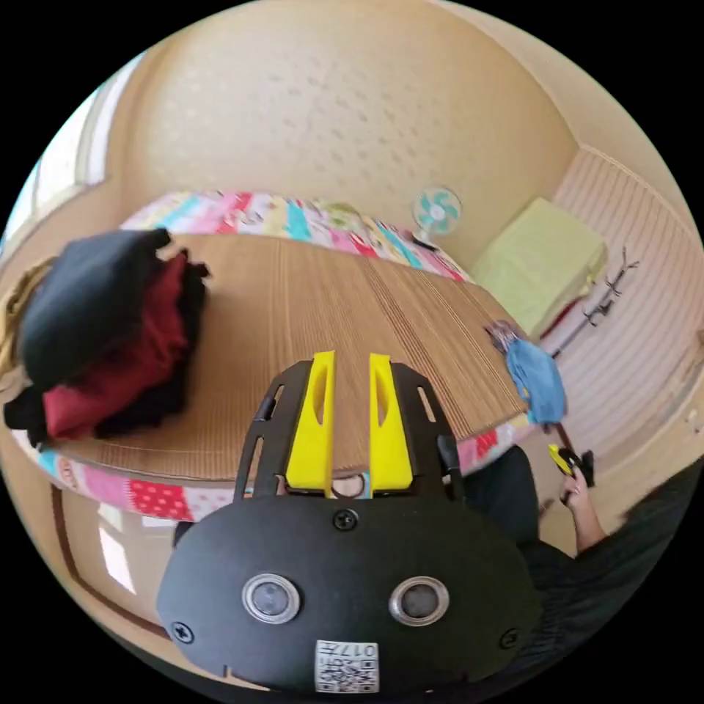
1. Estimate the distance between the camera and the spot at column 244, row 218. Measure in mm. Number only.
773
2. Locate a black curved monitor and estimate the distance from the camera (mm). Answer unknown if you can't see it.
unknown
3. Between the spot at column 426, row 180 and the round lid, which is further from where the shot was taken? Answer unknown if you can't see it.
unknown
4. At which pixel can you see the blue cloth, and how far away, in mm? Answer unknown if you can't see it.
column 539, row 384, 620 mm
